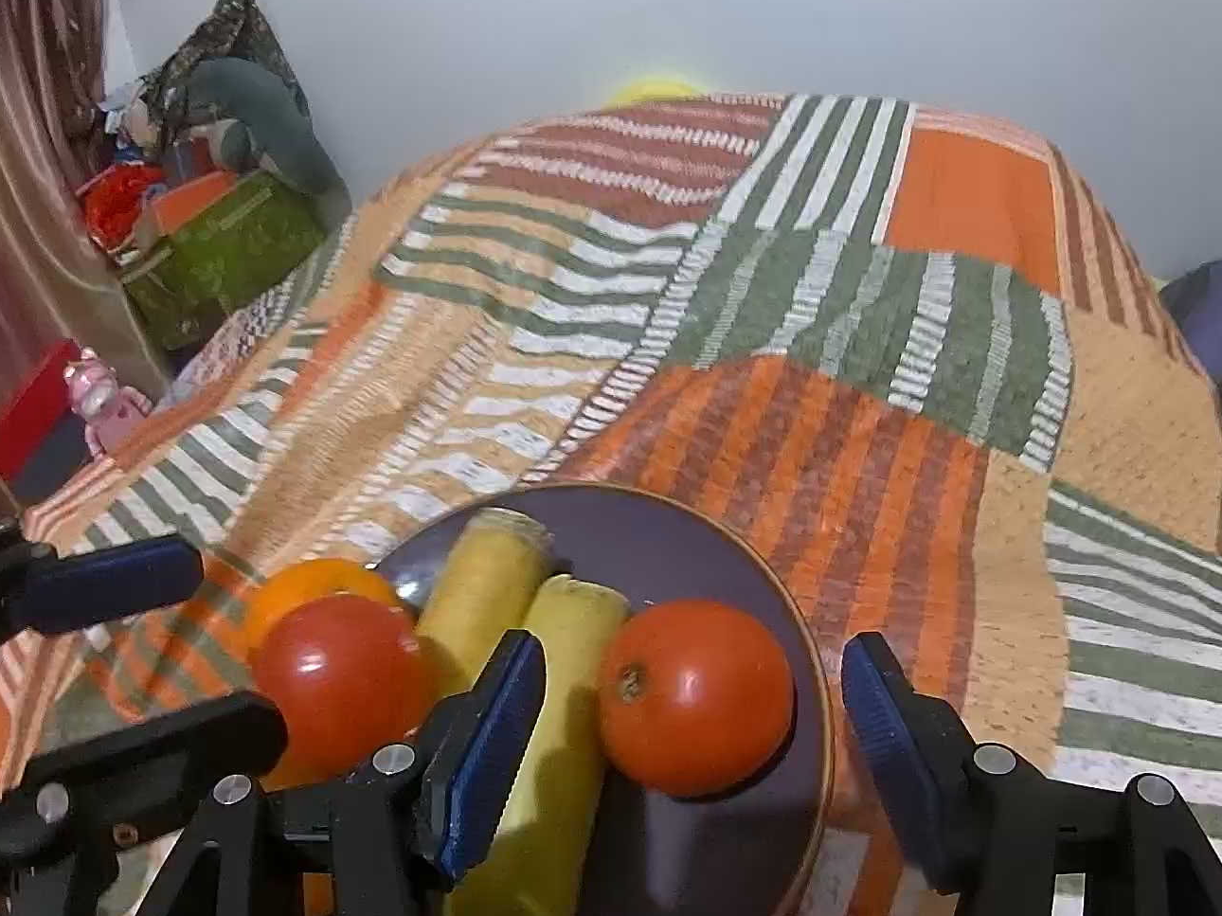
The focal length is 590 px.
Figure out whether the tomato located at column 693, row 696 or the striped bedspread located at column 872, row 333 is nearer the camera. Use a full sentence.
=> In the depth comparison of the striped bedspread located at column 872, row 333 and the tomato located at column 693, row 696, the closer one is the tomato.
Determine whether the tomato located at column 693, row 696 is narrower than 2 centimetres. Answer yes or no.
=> No.
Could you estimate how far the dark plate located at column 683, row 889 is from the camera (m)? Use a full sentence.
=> The distance between the lens and the dark plate located at column 683, row 889 is 0.128 metres.
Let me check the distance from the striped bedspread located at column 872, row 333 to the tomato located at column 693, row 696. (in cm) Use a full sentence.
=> The direct distance between the striped bedspread located at column 872, row 333 and the tomato located at column 693, row 696 works out to 18.6 centimetres.
